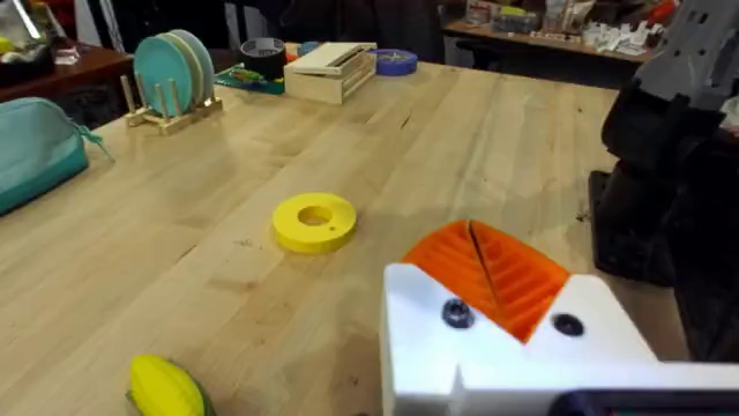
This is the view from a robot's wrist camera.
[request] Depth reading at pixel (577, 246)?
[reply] 447 millimeters
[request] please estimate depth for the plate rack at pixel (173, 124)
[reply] 639 millimeters
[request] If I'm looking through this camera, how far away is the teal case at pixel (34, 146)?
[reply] 489 millimeters
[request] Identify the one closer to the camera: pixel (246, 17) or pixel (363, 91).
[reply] Pixel (363, 91)
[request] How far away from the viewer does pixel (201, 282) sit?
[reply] 391 millimeters
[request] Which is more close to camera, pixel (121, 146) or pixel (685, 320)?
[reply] Pixel (685, 320)
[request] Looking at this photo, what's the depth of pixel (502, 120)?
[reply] 708 millimeters
